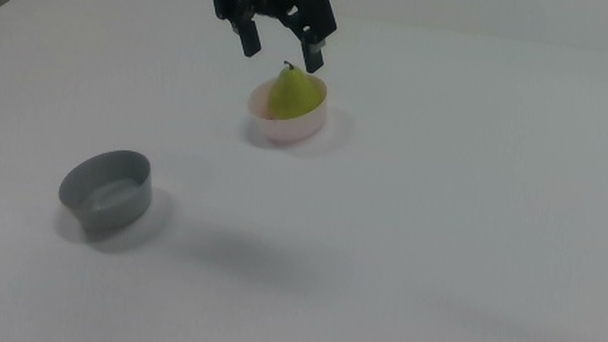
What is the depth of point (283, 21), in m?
0.857
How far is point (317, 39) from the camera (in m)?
0.847
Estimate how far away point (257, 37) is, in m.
0.940
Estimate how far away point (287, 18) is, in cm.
85.3
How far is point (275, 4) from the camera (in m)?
0.852
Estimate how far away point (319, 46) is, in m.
0.875
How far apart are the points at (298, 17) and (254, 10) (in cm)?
5.6
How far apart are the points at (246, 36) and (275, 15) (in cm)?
7.9
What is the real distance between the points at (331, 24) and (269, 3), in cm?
6.6
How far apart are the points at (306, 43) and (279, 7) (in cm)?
4.6
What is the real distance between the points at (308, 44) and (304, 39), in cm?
1.2
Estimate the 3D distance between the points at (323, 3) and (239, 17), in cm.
11.5
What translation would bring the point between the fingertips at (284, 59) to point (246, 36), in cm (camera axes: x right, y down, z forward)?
-4.4, -2.6, 0.7
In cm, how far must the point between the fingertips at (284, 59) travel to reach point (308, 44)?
6.0
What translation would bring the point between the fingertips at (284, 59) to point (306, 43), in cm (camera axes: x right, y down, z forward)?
3.0, -1.7, -5.8
